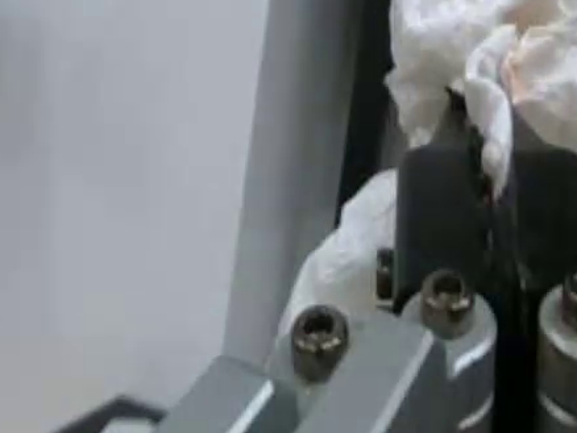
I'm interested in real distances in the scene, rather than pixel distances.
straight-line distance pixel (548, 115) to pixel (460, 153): 2.2 centimetres
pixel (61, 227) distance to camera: 78.9 centimetres
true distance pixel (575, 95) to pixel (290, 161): 67.5 centimetres
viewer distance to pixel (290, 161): 80.0 centimetres
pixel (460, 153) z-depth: 12.5 centimetres
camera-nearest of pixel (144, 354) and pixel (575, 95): pixel (575, 95)
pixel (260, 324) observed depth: 81.3 centimetres
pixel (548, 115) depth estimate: 12.9 centimetres
